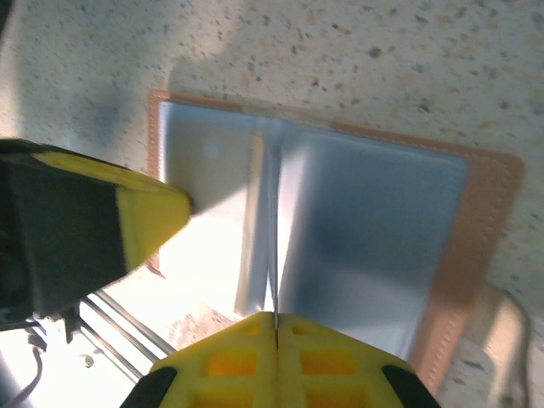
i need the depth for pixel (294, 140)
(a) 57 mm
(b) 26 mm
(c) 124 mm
c
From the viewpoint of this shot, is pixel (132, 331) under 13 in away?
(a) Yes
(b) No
a
